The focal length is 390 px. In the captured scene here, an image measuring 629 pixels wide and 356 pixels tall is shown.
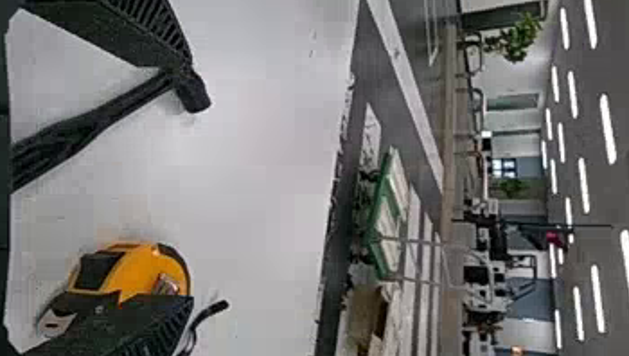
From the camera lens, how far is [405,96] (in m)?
4.459

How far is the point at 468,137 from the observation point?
7903 millimetres

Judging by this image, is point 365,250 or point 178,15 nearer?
point 178,15

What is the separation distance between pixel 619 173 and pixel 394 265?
5.070m

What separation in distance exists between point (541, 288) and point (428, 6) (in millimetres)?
9276

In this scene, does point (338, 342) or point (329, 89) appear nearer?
point (329, 89)

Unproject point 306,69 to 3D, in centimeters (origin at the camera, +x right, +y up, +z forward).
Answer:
(-1.1, 15.8, 56.9)

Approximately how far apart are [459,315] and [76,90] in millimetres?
7337

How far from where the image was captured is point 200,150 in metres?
0.367

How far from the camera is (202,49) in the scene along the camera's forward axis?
1.225ft

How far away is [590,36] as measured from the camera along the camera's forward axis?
709.8 centimetres

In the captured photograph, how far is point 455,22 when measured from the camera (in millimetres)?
9012

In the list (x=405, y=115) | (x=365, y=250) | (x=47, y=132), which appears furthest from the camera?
(x=405, y=115)

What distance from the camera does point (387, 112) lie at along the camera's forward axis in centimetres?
374.7

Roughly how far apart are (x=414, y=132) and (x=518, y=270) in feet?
27.457

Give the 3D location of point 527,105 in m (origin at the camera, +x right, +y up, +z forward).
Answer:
(6.647, 2.275, 11.756)

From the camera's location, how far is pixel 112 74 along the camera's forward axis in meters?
0.289

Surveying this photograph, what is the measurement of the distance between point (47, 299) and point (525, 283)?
12.545 meters

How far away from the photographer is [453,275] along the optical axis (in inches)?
264.85

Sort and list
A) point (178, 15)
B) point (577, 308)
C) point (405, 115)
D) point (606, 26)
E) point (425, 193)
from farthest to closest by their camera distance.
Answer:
point (577, 308) > point (606, 26) > point (425, 193) > point (405, 115) > point (178, 15)

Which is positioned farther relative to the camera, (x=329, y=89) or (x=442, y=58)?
(x=442, y=58)

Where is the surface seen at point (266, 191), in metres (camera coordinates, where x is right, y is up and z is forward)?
(-0.055, -0.016, 0.463)

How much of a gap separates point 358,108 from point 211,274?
273.1 centimetres
